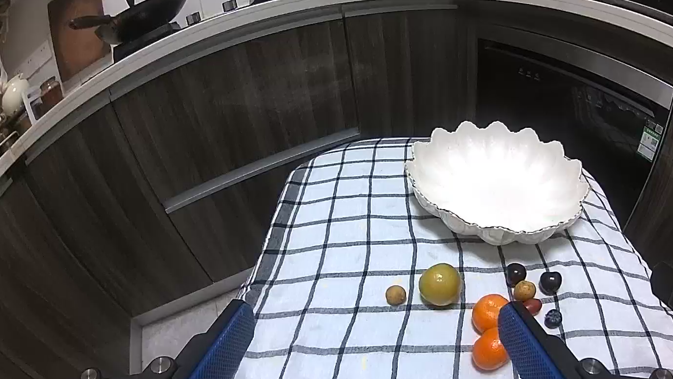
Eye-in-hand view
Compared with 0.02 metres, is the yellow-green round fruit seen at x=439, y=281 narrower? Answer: Nope
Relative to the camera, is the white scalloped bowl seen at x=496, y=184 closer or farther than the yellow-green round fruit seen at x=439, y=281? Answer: Farther
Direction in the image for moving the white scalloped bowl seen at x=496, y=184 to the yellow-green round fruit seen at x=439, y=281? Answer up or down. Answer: Down
